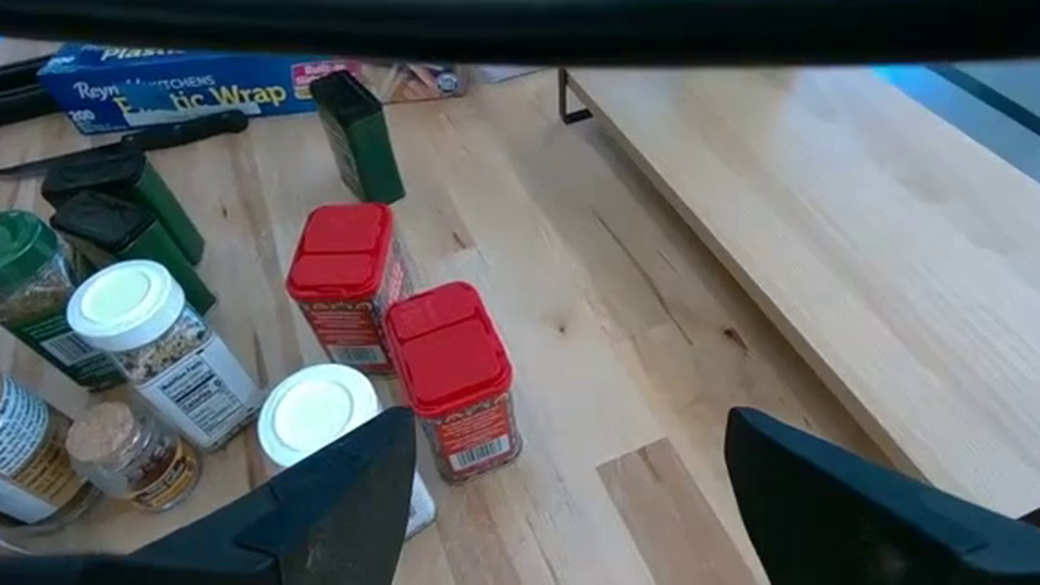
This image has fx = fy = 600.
Give me a length estimate for the red-lidded jar at (446,346). Answer: ~94 millimeters.
For a two-finger grasp, how wide is the red-lidded jar at (446,346)? Answer: ~46 millimeters.
The lid at (324,401) — depth? Answer: ~222 millimeters.
What is the true 3D distance from the red-lidded jar at (446,346) to the lid at (324,401)? Answer: ~62 millimeters.
